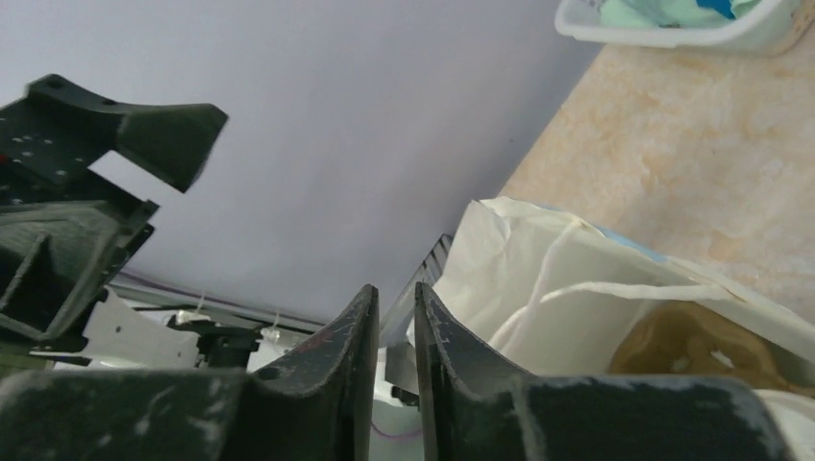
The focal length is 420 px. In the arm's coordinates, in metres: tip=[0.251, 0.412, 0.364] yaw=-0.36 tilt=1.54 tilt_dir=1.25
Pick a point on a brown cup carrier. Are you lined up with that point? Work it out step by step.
Brown cup carrier: at (683, 341)
Where the gripper would land if lowered vertically: (788, 421)
Gap right in the image ≈ -0.040 m
Gap up in the image ≈ 0.073 m
Image right, in the arm's axes = (cos(yaw), sin(yaw)) = (cos(-0.36), sin(-0.36)) = (0.936, -0.352)
Image up, in the arm's axes = (-sin(yaw), cos(yaw)) = (0.352, 0.936)
Move = gap right × image right + gap up × image up = -0.040 × (0.936, -0.352) + 0.073 × (0.352, 0.936) = (-0.012, 0.082) m
New position = tip + move = (0.251, 0.412) + (-0.012, 0.082) = (0.239, 0.494) m
Length of the move = √((-0.012)² + 0.082²) = 0.083 m
Lined up (within 0.02 m)? 0.083 ≥ 0.02, so no
